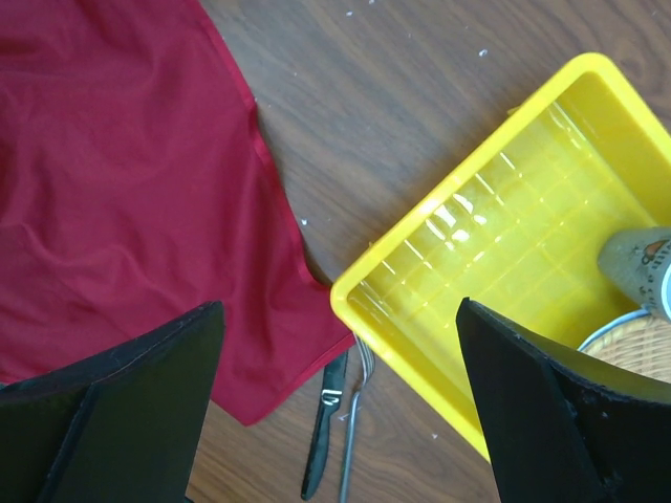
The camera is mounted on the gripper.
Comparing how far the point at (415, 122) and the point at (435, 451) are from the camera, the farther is the point at (435, 451).
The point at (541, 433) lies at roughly 8.7 cm from the camera.
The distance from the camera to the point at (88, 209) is 34.7 cm.
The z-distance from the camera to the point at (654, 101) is 32.7 cm.
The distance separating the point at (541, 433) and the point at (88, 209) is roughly 37.5 cm.
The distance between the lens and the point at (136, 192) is 34.4 cm.
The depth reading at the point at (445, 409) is 31.4 cm.
